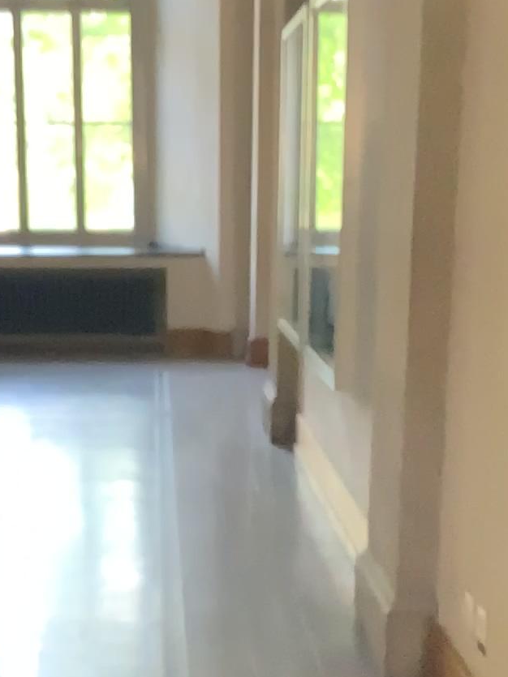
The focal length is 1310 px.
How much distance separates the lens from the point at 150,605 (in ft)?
14.5

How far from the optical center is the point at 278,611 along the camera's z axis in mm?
4397

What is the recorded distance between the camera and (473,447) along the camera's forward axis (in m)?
3.24

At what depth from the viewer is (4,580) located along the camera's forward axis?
15.3 feet

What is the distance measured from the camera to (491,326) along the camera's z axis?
125 inches

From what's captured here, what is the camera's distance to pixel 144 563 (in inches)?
192

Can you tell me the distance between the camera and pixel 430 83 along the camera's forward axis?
3596 mm
